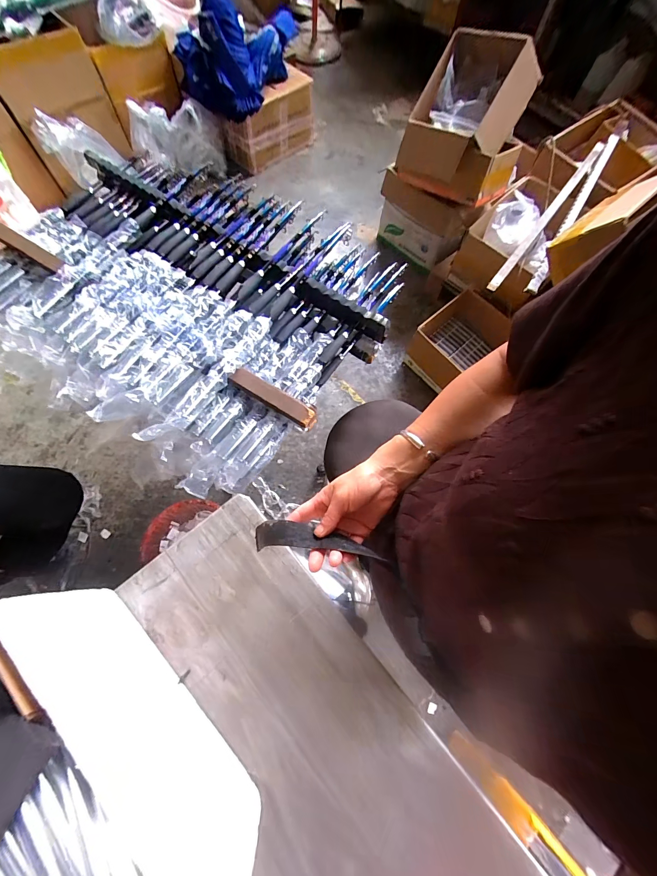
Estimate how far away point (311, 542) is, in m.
0.388
